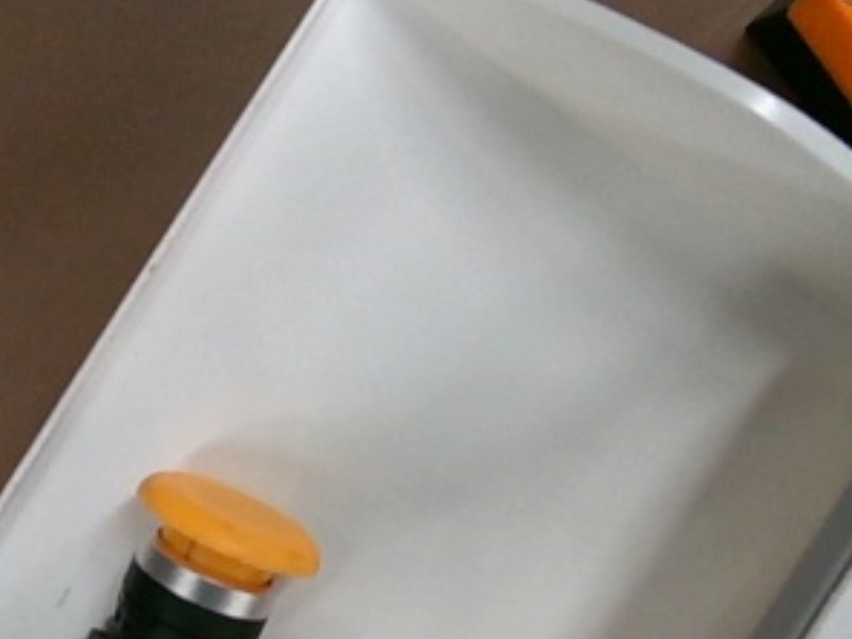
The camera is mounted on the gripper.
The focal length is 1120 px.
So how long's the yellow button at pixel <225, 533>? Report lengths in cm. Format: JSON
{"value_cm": 3.6}
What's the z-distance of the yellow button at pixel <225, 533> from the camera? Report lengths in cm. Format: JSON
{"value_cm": 21.1}
